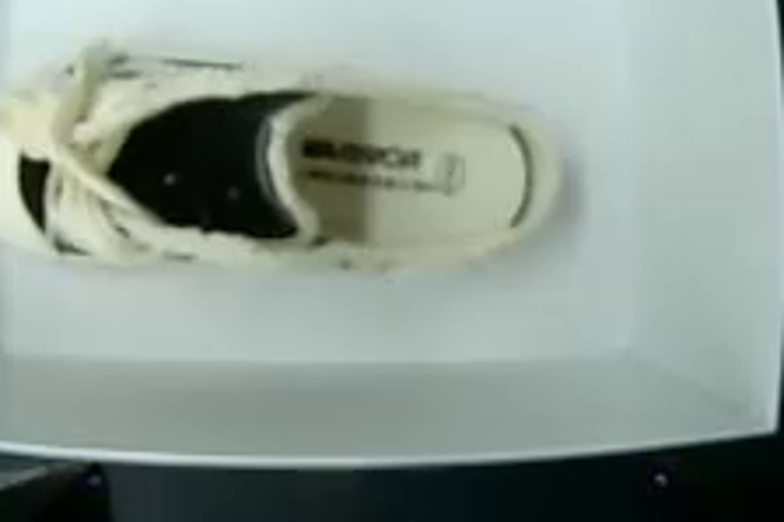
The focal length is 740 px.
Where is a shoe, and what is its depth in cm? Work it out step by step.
Location: (124, 162)
Opposite edges: (245, 266), (269, 71)
Size in pixels = sqrt((269 - 245)^2 + (266 - 71)^2) = 196 px
Real size ≈ 7.3 cm
Depth = focal length * real size / size in pixels = 740 * 7.3 / 196 = 27.6 cm
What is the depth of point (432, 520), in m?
0.346
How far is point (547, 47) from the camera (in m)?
0.345
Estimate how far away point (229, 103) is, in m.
0.273
